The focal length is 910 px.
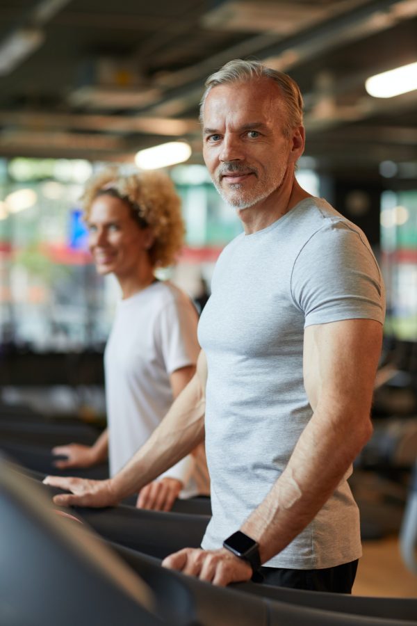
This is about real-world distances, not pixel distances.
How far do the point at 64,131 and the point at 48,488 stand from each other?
10.2 meters

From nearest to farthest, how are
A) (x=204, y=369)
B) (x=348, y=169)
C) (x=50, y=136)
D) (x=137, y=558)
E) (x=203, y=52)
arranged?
(x=137, y=558) → (x=204, y=369) → (x=203, y=52) → (x=50, y=136) → (x=348, y=169)

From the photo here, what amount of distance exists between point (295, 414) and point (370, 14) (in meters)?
4.71

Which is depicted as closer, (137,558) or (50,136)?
(137,558)

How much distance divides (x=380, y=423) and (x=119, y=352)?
7.33 meters

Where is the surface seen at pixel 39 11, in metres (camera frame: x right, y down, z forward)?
(-1.21, -2.16, 6.54)

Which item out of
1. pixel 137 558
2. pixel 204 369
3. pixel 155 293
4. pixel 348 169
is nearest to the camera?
pixel 137 558

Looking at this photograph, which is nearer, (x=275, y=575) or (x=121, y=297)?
(x=275, y=575)

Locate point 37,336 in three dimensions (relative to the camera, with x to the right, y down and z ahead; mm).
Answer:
(-2400, 326, 12797)

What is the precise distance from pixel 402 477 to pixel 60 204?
7.53m

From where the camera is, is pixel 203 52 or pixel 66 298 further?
pixel 66 298

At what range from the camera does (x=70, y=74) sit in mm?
9414

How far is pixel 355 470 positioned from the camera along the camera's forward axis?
7328mm

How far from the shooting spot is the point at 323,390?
4.35 ft

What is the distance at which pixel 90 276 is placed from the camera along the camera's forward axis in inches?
514

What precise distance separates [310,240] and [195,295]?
10946 millimetres

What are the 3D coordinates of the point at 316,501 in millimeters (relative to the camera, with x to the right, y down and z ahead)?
(155, 270, 1306)

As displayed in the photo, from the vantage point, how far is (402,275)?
1437 centimetres

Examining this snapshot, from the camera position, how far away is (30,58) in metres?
8.75

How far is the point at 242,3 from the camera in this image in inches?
205

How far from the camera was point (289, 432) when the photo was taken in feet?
4.73

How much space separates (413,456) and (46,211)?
314 inches

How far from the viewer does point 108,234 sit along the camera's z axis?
2596mm
